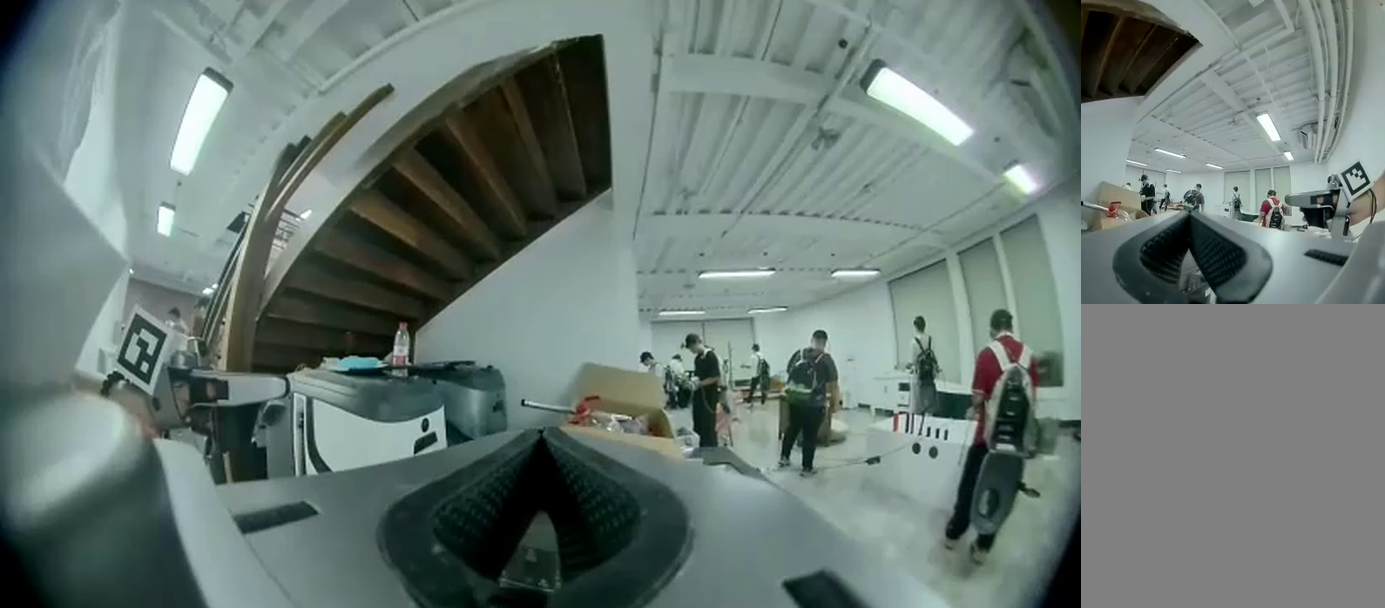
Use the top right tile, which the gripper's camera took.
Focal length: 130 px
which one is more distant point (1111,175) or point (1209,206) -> Point (1209,206) lies farther out.
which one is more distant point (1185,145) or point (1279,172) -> Point (1279,172) lies farther out.
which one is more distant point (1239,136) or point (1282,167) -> Point (1282,167) lies farther out.
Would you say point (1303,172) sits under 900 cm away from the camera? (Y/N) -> Y
